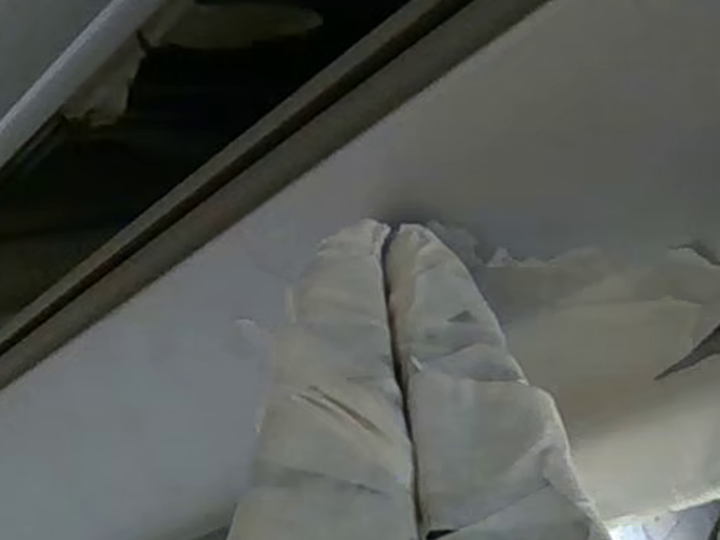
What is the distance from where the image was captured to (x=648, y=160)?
143mm

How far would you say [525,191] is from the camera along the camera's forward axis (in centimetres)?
15.3

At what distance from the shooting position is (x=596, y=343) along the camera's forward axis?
15.4 cm

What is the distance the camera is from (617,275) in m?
0.153

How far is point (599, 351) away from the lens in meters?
0.154

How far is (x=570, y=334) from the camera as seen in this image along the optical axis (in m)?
0.156
